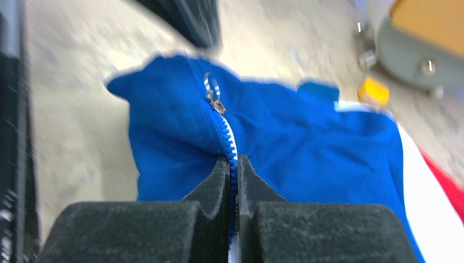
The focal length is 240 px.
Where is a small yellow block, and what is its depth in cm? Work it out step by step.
Position in the image: (372, 92)
Edge pixels: (361, 86), (387, 102)
Span in pixels = √((387 - 361)² + (102 - 86)²) = 31 px
Real span ≈ 4.6 cm
Distance from the camera = focal length × real span / span in pixels = 240 × 4.6 / 31 = 35.6 cm
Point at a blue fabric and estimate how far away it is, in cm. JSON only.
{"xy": [324, 153], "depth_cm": 19.1}
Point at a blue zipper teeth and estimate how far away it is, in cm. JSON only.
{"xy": [226, 134], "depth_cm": 13.2}
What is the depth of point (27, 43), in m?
0.260
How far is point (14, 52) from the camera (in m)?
0.248
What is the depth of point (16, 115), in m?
0.209
